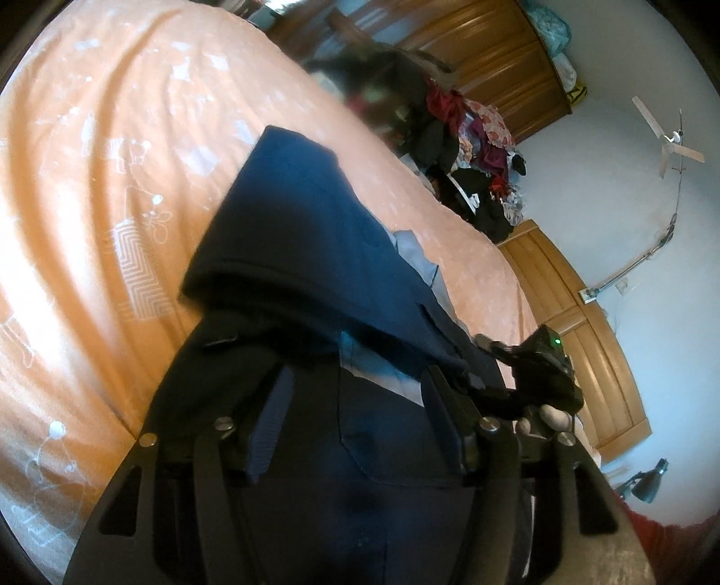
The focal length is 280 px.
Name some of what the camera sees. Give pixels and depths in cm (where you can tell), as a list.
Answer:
- orange bed sheet [90,189]
- wooden headboard [585,342]: 100.2 cm

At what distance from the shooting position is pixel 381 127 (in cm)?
141.9

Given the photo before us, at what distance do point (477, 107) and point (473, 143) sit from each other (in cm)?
31.8

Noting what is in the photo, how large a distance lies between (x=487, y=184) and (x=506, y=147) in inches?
16.99

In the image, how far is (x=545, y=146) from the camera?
1611mm

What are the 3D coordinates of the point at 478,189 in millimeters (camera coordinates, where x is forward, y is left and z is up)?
(1456, -714, 669)

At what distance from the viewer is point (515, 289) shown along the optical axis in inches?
43.27

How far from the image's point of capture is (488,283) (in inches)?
36.32

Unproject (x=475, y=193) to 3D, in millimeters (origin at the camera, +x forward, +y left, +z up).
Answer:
(1446, -691, 636)

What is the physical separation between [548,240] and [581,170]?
0.695 meters

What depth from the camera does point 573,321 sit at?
3.568 ft

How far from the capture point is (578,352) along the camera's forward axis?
100.3cm

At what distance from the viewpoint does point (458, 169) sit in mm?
1447

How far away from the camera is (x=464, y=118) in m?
1.327

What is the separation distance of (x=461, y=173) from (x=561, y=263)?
78.3 centimetres

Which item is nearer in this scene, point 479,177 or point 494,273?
point 494,273

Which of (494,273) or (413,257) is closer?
(413,257)

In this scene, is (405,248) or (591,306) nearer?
(405,248)
